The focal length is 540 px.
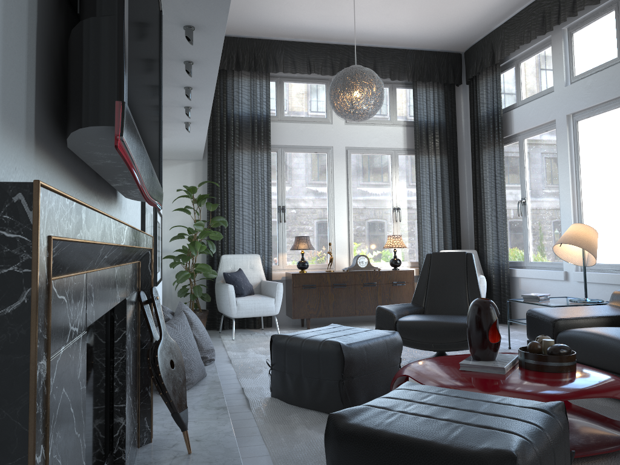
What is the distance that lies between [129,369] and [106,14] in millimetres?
1220

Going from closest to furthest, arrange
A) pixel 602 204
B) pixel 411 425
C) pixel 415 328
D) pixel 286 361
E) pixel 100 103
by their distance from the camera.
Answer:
pixel 100 103 < pixel 411 425 < pixel 286 361 < pixel 415 328 < pixel 602 204

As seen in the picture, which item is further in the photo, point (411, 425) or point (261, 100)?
point (261, 100)

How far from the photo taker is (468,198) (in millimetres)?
6783

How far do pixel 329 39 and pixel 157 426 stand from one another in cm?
507

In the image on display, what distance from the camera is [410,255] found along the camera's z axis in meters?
6.57

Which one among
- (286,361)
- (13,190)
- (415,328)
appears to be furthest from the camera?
(415,328)

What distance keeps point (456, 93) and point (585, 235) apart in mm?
3277

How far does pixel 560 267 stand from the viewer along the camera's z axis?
523 centimetres

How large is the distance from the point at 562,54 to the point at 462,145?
6.14 feet

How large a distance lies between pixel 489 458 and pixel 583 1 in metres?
4.59

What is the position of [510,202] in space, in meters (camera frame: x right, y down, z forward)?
(2.27, -0.10, 6.07)

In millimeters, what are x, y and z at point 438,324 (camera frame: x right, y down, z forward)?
(862, 759, 3596)

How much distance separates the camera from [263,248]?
19.7 feet

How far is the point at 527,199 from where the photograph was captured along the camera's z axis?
574 centimetres

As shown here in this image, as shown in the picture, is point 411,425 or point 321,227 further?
point 321,227

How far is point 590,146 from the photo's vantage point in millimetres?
4872

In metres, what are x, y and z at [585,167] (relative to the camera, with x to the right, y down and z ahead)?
(2.53, -0.40, 4.93)

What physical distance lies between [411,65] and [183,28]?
4.58 meters

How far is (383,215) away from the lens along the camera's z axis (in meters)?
6.53

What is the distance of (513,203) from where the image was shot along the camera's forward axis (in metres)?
6.01

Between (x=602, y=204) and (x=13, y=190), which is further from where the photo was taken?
(x=602, y=204)

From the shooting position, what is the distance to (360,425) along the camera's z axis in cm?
151
